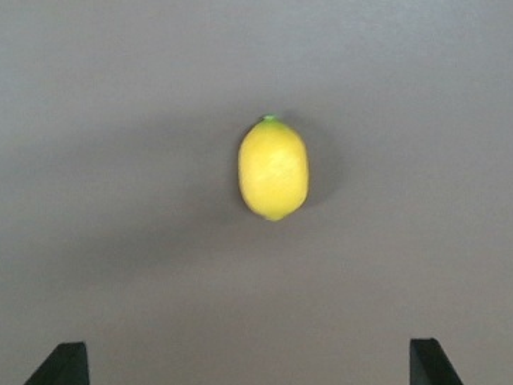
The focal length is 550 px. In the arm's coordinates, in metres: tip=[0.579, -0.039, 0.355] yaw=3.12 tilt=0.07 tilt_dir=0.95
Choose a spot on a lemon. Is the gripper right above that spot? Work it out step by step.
Lemon: at (272, 150)
Where the gripper would land: (284, 157)
Offset right in the image ≈ -0.010 m
Offset up in the image ≈ 0.006 m
Image right, in the arm's axes = (cos(yaw), sin(yaw)) = (cos(3.12), sin(3.12)) = (-1.000, 0.022)
Image up, in the arm's axes = (-sin(yaw), cos(yaw)) = (-0.022, -1.000)
Move = offset right × image right + offset up × image up = -0.010 × (-1.000, 0.022) + 0.006 × (-0.022, -1.000) = (0.010, -0.006) m
Goal = tip + move = (0.579, -0.039) + (0.010, -0.006) = (0.589, -0.045) m
Length of the move = √(0.010² + (-0.006)²) = 0.012 m
Lined up (within 0.02 m)? 0.012 < 0.02, so yes
